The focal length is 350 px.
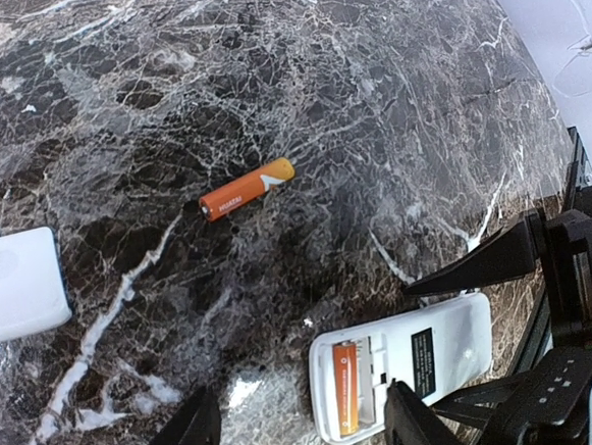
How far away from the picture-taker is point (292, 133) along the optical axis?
16.6 cm

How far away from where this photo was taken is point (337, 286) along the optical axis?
0.16 meters

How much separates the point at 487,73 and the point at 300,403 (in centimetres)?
34.1

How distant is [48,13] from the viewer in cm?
11.2

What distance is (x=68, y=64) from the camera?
0.12m

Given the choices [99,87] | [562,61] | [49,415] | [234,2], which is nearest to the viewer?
[49,415]

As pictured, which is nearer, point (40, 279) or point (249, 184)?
point (40, 279)

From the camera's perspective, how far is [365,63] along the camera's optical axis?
203mm

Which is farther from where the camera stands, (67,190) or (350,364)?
(350,364)

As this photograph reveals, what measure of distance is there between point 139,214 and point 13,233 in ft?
0.17

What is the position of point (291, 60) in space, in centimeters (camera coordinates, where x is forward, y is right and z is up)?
(17.4, -0.2, 8.6)

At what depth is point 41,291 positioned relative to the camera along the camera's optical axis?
9.7 cm

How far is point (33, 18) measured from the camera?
0.11 metres

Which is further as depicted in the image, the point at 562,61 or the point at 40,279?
the point at 562,61

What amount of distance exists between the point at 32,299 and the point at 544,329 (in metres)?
0.40

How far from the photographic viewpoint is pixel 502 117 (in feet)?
0.97

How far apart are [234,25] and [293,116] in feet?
0.19

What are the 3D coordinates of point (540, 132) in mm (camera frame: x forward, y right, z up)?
(356, 308, 112)

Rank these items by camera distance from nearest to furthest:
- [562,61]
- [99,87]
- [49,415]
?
[49,415]
[99,87]
[562,61]

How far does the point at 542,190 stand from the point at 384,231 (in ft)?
0.88

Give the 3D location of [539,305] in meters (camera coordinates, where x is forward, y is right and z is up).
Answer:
(0.278, 0.237, -0.082)

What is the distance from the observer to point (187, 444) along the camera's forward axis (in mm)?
66

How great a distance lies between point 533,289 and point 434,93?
0.20 metres
